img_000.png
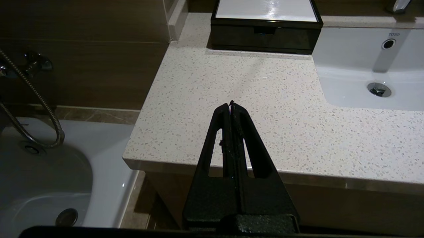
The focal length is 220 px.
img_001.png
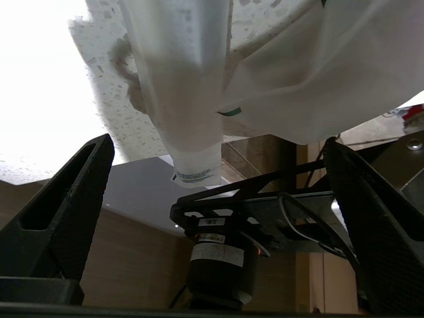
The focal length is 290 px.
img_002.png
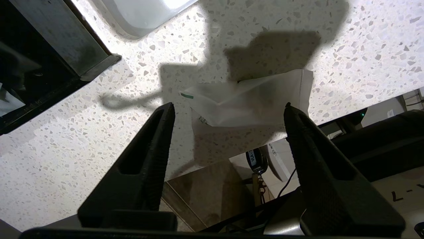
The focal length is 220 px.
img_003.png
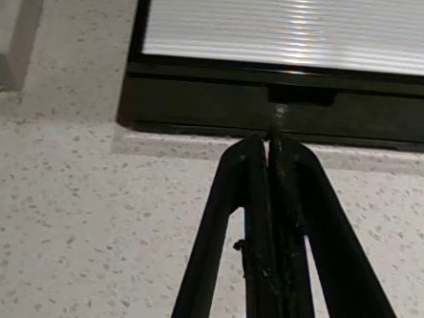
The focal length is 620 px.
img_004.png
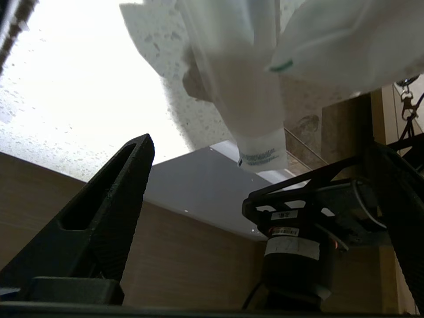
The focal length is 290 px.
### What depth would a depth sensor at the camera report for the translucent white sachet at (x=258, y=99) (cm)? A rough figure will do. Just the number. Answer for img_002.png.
16

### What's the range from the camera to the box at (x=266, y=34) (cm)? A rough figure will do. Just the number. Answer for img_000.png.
43

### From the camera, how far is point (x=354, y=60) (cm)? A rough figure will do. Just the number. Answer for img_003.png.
38

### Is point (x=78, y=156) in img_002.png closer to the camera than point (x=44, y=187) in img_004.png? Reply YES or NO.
YES

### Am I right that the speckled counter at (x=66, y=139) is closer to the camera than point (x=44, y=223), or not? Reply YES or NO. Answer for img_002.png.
YES

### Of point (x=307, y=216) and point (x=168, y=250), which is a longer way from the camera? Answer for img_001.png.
point (x=168, y=250)

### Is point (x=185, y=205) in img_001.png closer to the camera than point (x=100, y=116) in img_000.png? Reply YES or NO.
YES

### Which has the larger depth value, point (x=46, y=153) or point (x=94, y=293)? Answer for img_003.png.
point (x=46, y=153)

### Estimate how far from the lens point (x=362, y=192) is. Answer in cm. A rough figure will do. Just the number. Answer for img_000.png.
31

